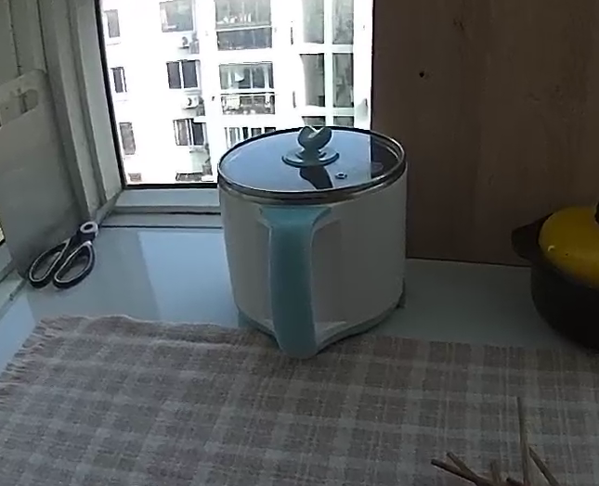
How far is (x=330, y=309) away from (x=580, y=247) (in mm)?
227

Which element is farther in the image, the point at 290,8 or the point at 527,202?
the point at 290,8

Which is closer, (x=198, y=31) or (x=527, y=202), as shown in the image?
(x=527, y=202)

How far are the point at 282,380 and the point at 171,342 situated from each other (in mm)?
126

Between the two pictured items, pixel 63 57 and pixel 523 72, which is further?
pixel 63 57

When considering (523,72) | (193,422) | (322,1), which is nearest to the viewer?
(193,422)

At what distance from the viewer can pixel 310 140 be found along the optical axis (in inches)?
19.39

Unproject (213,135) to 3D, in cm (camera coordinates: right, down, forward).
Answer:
(-11.7, -14.4, 75.4)

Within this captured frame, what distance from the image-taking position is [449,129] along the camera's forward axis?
568 millimetres

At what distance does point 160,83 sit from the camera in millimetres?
734

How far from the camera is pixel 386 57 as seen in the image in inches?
21.74

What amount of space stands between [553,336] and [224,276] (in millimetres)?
351

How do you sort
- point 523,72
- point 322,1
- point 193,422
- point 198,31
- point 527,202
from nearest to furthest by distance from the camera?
point 193,422, point 523,72, point 527,202, point 322,1, point 198,31

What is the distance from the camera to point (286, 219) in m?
0.432

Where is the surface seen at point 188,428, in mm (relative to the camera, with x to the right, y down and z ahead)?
(-92, 144, 436)

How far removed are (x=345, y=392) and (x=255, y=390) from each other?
0.249 feet

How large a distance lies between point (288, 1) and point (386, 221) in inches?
13.07

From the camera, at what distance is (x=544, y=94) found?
1.724 feet

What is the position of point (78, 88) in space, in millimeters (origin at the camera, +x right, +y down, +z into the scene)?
(-296, -210, 706)

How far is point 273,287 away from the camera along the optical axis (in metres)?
0.432

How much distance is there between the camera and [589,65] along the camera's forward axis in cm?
50.1

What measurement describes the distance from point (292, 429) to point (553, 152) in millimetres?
379

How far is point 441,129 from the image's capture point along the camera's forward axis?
56.9cm
